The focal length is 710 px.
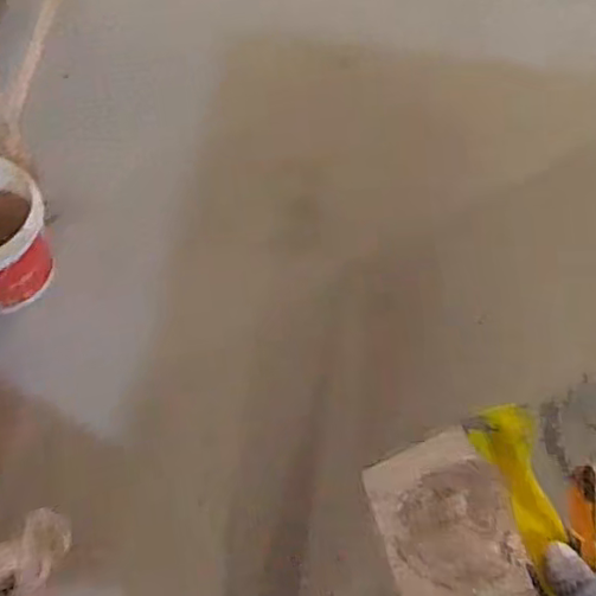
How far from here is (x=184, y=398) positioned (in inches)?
60.49

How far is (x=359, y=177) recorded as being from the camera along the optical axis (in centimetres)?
237.1

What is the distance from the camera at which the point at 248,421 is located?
1488 mm

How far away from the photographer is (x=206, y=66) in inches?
89.43

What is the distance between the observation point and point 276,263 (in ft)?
7.072

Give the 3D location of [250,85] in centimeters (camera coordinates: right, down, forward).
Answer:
(-15.5, -68.9, 226.5)

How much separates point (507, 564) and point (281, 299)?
5.485 feet

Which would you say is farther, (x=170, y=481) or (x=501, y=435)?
(x=170, y=481)

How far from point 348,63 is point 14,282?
1.436 metres

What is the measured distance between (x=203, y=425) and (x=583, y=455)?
807mm

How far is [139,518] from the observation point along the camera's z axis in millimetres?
1369

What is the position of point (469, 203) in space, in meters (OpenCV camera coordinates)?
(0.553, -0.310, 2.307)

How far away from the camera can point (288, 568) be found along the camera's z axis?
1381 mm

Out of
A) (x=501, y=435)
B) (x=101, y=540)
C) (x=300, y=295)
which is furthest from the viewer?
(x=300, y=295)

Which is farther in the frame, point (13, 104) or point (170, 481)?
point (13, 104)

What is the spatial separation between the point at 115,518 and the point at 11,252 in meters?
0.571

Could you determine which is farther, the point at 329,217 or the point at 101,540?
the point at 329,217

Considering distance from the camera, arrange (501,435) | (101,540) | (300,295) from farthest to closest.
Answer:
(300,295) → (101,540) → (501,435)

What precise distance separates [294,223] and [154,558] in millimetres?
1125

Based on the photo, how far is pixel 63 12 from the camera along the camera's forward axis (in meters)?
1.826

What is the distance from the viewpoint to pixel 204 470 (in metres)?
1.432

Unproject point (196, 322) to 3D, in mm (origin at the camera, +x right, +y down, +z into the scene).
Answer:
(-301, 70, 2105)

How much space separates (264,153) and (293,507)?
1.235m
